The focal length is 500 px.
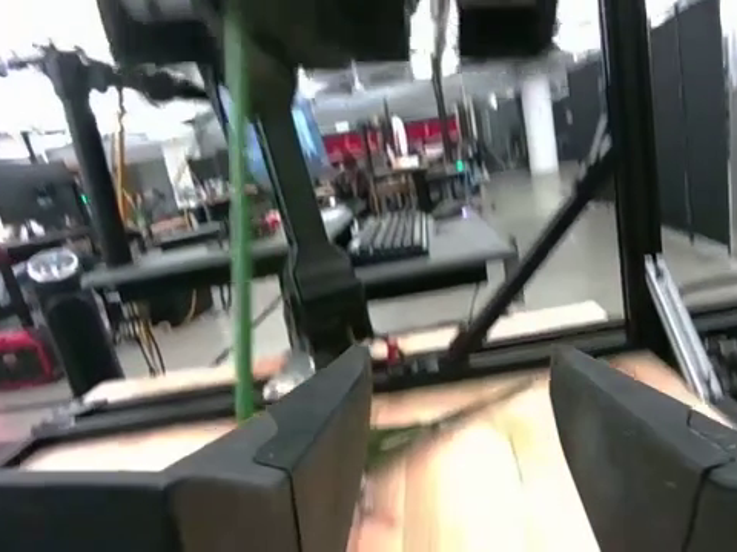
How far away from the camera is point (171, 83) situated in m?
1.067

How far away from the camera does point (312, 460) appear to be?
0.065 m

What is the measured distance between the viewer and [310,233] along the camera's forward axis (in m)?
0.568

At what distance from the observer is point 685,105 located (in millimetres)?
3420

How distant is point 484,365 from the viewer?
55.4 centimetres

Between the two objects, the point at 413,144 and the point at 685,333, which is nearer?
the point at 685,333

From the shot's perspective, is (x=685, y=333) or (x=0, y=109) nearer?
(x=685, y=333)

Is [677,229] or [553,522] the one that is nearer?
[553,522]

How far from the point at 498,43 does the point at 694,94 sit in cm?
404.9

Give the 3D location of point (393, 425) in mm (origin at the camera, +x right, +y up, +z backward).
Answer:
(25, -142, -470)

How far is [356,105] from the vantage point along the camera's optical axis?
4402 millimetres

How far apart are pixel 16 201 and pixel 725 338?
416.1 cm

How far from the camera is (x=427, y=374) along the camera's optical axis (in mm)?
560

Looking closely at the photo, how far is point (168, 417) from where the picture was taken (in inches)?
24.16

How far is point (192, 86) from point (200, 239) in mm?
325

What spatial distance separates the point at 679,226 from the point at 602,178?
398.2cm

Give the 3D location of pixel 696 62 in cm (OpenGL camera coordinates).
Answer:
(228.9, 150.0, -324.8)
